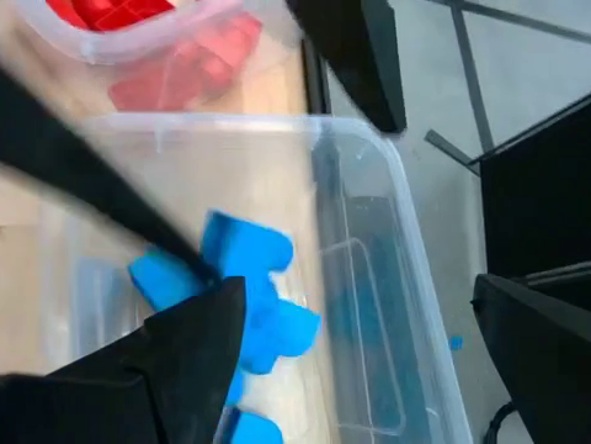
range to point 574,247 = 1.106m
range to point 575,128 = 1.147m
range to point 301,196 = 0.379m
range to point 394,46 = 0.115m
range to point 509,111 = 1.761m
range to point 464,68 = 1.755m
